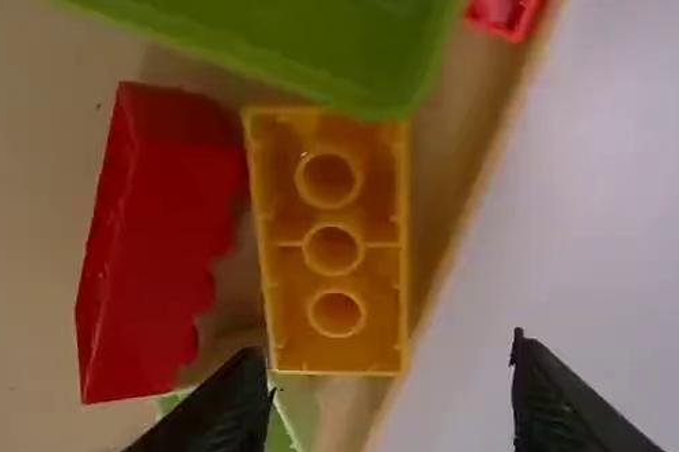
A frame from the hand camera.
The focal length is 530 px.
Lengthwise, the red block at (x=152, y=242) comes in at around 3 inches.
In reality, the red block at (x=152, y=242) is 1 inch wide.
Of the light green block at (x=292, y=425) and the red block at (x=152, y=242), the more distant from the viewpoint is the light green block.
